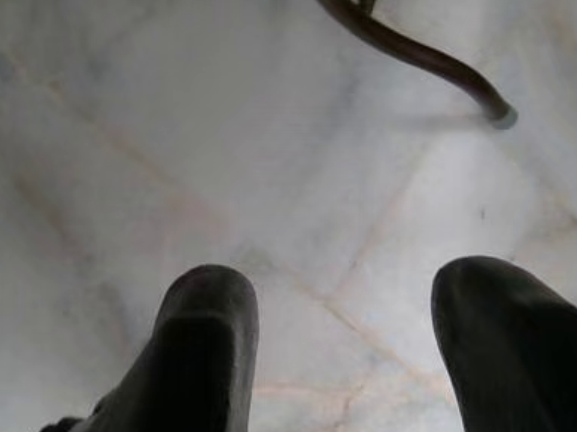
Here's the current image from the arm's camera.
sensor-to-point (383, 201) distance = 66.8 cm
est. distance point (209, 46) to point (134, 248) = 23.0 cm
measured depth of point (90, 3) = 64.7 cm
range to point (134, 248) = 63.1 cm
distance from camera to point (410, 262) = 66.5 cm
